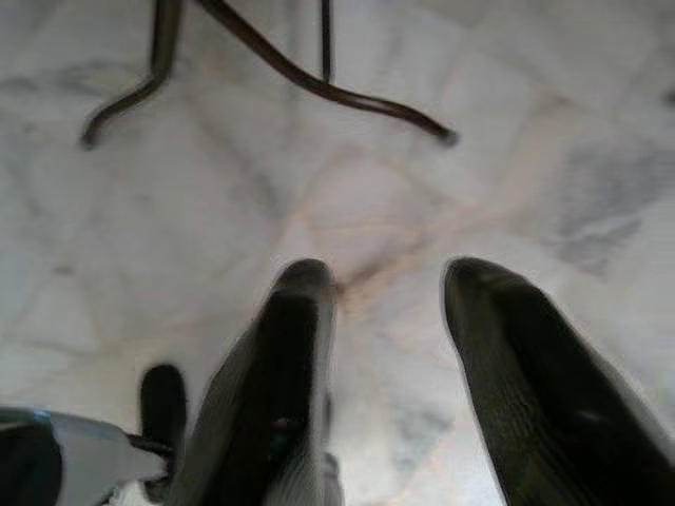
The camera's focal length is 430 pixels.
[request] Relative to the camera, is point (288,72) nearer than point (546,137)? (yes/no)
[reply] Yes.
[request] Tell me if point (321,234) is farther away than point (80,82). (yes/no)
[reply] No.
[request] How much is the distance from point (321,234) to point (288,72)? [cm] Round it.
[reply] 26
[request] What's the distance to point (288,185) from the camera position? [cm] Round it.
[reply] 72
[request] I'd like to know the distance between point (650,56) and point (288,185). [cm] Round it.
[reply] 74
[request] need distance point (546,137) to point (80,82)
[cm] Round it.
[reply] 90
